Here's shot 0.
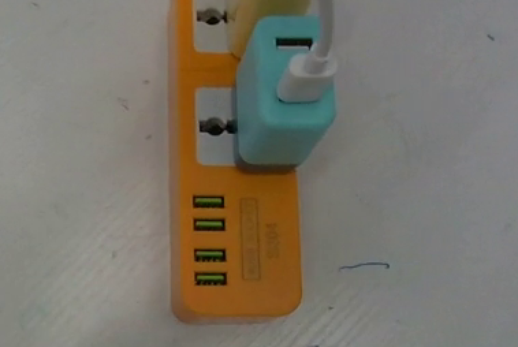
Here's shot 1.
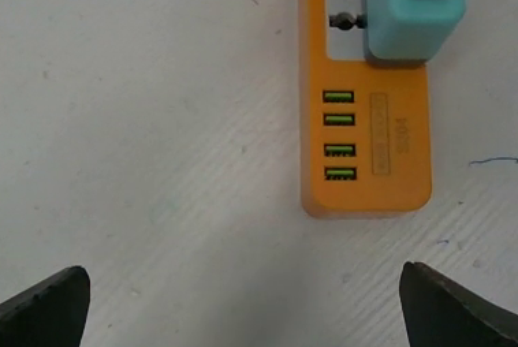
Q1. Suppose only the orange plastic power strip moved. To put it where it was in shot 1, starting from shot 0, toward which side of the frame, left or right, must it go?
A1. Right.

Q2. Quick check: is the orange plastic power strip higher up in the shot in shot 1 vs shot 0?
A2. Yes.

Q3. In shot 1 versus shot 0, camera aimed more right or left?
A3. Left.

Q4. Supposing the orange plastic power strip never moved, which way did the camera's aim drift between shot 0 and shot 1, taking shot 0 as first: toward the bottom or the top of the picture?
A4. The bottom.

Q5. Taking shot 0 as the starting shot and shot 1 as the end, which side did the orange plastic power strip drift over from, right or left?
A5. Left.

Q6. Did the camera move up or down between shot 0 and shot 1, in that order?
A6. Down.

